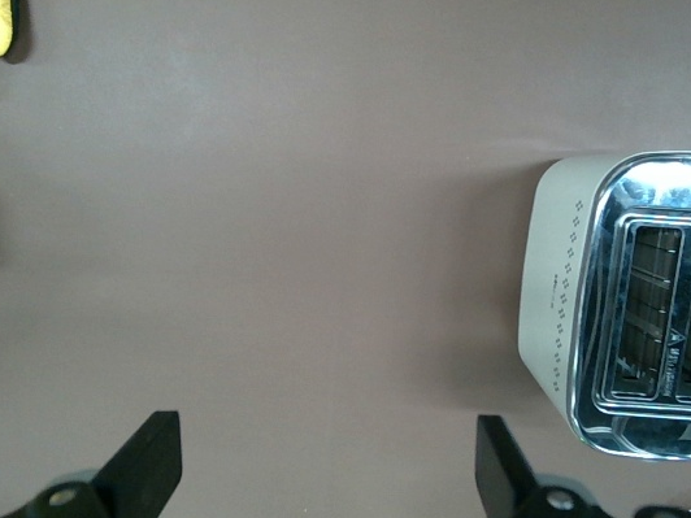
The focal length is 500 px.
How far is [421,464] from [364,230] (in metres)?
0.293

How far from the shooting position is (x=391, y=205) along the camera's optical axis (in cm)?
55.9

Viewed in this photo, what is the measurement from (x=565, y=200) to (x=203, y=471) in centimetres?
52.4

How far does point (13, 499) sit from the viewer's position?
2.155 ft

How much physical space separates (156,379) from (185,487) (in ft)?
0.470

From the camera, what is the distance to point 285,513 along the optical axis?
0.635 meters

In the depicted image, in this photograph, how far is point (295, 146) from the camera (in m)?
0.555

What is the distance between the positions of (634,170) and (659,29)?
0.256 meters

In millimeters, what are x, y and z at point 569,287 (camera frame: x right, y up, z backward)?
(187, -24, -413)

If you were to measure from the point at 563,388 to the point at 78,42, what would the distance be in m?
0.606

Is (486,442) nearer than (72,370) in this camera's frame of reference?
Yes

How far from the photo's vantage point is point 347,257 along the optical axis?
22.58 inches

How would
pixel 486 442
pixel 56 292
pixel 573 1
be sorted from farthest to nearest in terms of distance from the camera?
1. pixel 56 292
2. pixel 573 1
3. pixel 486 442

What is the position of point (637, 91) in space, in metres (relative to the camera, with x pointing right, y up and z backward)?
(0.315, 0.181, -0.520)

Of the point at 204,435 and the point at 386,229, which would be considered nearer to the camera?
the point at 386,229

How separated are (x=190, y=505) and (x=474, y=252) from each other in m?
0.470

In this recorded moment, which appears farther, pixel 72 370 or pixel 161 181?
pixel 72 370

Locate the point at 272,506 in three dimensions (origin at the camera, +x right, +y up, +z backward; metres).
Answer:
(-0.090, -0.307, -0.635)

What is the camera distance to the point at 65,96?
56.4 cm

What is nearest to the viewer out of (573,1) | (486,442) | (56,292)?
(486,442)

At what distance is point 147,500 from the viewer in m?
0.132

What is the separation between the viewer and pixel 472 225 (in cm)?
55.7

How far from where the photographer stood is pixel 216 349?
0.604 m
